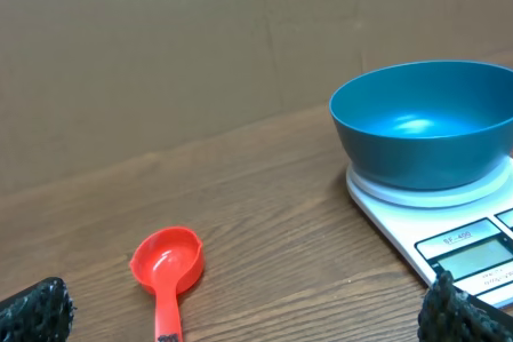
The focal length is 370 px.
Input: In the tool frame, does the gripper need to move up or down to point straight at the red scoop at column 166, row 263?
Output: For pointing at the red scoop at column 166, row 263, the required vertical shift in the end effector's frame is down.
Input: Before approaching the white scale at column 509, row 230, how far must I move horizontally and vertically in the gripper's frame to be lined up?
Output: You'd move 0.198 meters to the right and 0.096 meters down.
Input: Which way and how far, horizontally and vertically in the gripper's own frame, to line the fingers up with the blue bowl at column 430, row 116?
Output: The in-plane displacement from the gripper axis to the blue bowl at column 430, row 116 amounts to 0.190 meters to the right and 0.053 meters down.
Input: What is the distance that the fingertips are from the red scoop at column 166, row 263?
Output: About 0.271 meters straight-line.
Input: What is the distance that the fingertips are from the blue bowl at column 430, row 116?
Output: About 0.368 meters straight-line.
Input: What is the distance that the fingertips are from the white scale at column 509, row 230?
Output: About 0.274 meters straight-line.
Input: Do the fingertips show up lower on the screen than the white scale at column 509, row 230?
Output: Yes.
